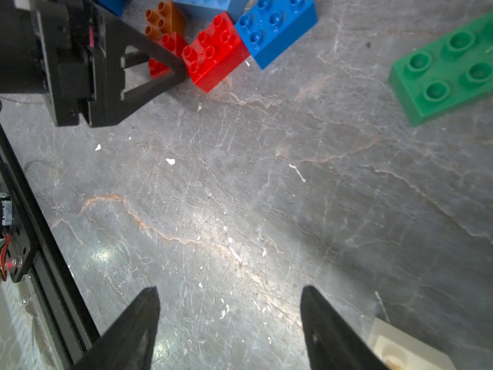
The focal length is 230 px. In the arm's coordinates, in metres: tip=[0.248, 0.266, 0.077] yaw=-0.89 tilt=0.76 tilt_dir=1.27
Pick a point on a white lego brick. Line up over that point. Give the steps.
White lego brick: at (405, 355)
Where the gripper would land: (276, 262)
Error right in the image ≈ 0.066 m
Error up in the image ≈ -0.029 m
Image right, in the arm's axes = (cos(yaw), sin(yaw)) = (cos(-0.89), sin(-0.89)) = (0.629, -0.777)
Image up, in the arm's axes = (-sin(yaw), cos(yaw)) = (0.777, 0.629)
Move = error right * image right + error up * image up = 0.066 * (0.629, -0.777) + (-0.029) * (0.777, 0.629) = (0.019, -0.070) m
Target = tip + move = (0.248, 0.266) + (0.019, -0.070) = (0.267, 0.196) m
Length of the move = sqrt(0.019^2 + (-0.070)^2) = 0.073 m
Already lined up (within 0.02 m)? 0.073 >= 0.02, so no
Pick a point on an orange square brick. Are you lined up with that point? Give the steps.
Orange square brick: at (166, 19)
Where the gripper would land: (276, 262)
Error right in the image ≈ -0.089 m
Error up in the image ≈ 0.189 m
Image right, in the arm's axes = (cos(yaw), sin(yaw)) = (cos(-0.89), sin(-0.89)) = (0.629, -0.777)
Image up, in the arm's axes = (-sin(yaw), cos(yaw)) = (0.777, 0.629)
Move = error right * image right + error up * image up = -0.089 * (0.629, -0.777) + 0.189 * (0.777, 0.629) = (0.091, 0.188) m
Target = tip + move = (0.248, 0.266) + (0.091, 0.188) = (0.339, 0.454) m
Length of the move = sqrt(0.091^2 + 0.188^2) = 0.209 m
Lined up (within 0.02 m)? 0.209 >= 0.02, so no
